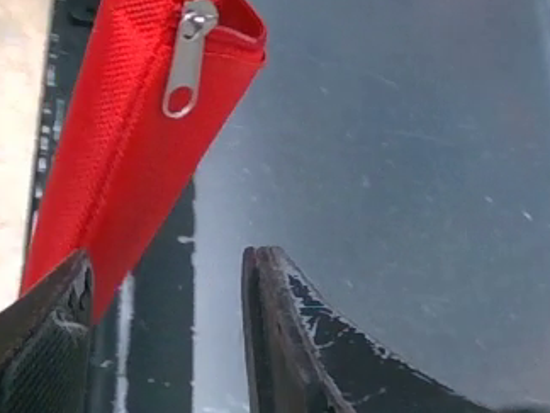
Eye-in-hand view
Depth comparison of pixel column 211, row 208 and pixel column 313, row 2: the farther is pixel column 313, row 2.
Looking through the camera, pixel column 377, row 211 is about 592 mm away.
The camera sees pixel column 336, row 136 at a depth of 598 mm.
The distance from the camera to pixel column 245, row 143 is 557 mm.
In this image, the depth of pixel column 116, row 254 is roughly 181 mm.
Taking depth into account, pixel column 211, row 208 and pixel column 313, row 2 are 224 mm apart.
